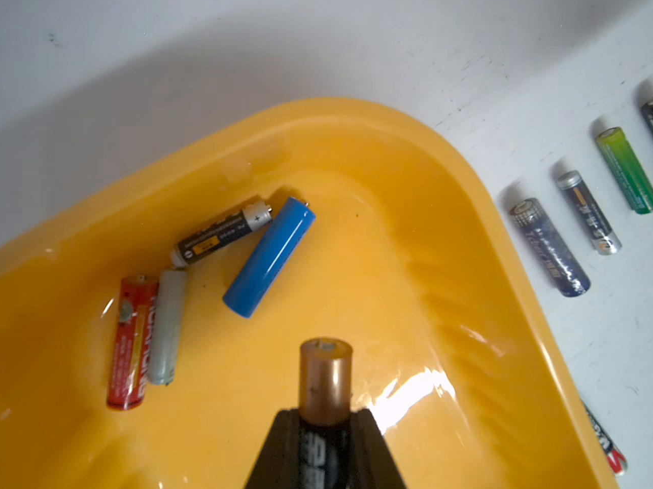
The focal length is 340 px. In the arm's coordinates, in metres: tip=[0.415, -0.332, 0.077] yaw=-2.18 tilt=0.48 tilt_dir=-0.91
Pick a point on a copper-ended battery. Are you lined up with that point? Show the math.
Copper-ended battery: pixel (325, 373)
Going straight down, the gripper lands at: (327, 423)
Error right in the picture ≈ -0.003 m
Error up in the picture ≈ 0.019 m
Picture right, in the arm's axes = (cos(yaw), sin(yaw)) = (cos(-2.18), sin(-2.18)) = (-0.572, -0.820)
Picture up, in the arm's axes = (-sin(yaw), cos(yaw)) = (0.820, -0.572)
Move = error right × picture right + error up × picture up = -0.003 × (-0.572, -0.820) + 0.019 × (0.820, -0.572) = (0.017, -0.008) m
Goal = tip + move = (0.415, -0.332) + (0.017, -0.008) = (0.432, -0.340) m
Distance to move = √(0.017² + (-0.008)²) = 0.019 m
Lined up (within 0.02 m)? 0.019 < 0.02, so yes
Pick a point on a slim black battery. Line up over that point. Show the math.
Slim black battery: pixel (220, 237)
Going straight down, the gripper lands at: (327, 423)
Error right in the picture ≈ -0.035 m
Error up in the picture ≈ 0.047 m
Picture right, in the arm's axes = (cos(yaw), sin(yaw)) = (cos(-2.18), sin(-2.18)) = (-0.572, -0.820)
Picture up, in the arm's axes = (-sin(yaw), cos(yaw)) = (0.820, -0.572)
Move = error right × picture right + error up × picture up = -0.035 × (-0.572, -0.820) + 0.047 × (0.820, -0.572) = (0.059, 0.002) m
Goal = tip + move = (0.415, -0.332) + (0.059, 0.002) = (0.474, -0.330) m
Distance to move = √(0.059² + 0.002²) = 0.059 m
Lined up to begin with (within 0.02 m)? 0.059 ≥ 0.02, so no
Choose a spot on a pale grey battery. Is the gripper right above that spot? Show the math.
Pale grey battery: pixel (167, 326)
Going straight down, the gripper lands at: (327, 423)
Error right in the picture ≈ -0.058 m
Error up in the picture ≈ 0.015 m
Picture right, in the arm's axes = (cos(yaw), sin(yaw)) = (cos(-2.18), sin(-2.18)) = (-0.572, -0.820)
Picture up, in the arm's axes = (-sin(yaw), cos(yaw)) = (0.820, -0.572)
Move = error right × picture right + error up × picture up = -0.058 × (-0.572, -0.820) + 0.015 × (0.820, -0.572) = (0.045, 0.039) m
Goal = tip + move = (0.415, -0.332) + (0.045, 0.039) = (0.460, -0.293) m
Distance to move = √(0.045² + 0.039²) = 0.060 m
Lined up (within 0.02 m)? 0.060 ≥ 0.02, so no
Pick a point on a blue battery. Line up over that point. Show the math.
Blue battery: pixel (270, 256)
Going straight down, the gripper lands at: (327, 423)
Error right in the picture ≈ -0.017 m
Error up in the picture ≈ 0.040 m
Picture right, in the arm's axes = (cos(yaw), sin(yaw)) = (cos(-2.18), sin(-2.18)) = (-0.572, -0.820)
Picture up, in the arm's axes = (-sin(yaw), cos(yaw)) = (0.820, -0.572)
Move = error right × picture right + error up × picture up = -0.017 × (-0.572, -0.820) + 0.040 × (0.820, -0.572) = (0.043, -0.009) m
Goal = tip + move = (0.415, -0.332) + (0.043, -0.009) = (0.458, -0.341) m
Distance to move = √(0.043² + (-0.009)²) = 0.044 m
Lined up to begin with (within 0.02 m)? 0.044 ≥ 0.02, so no
